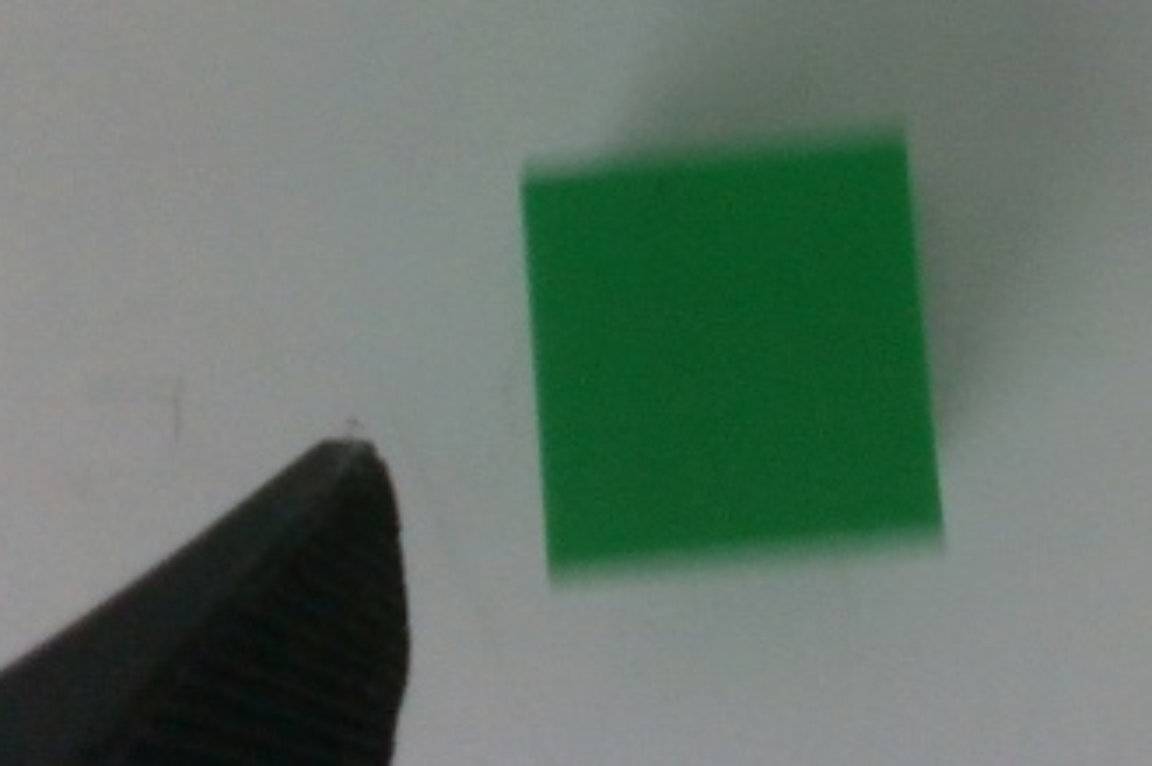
> I'd like to know the width of the green cube. Report lengths in centimetres.
Looks like 4.7 centimetres.
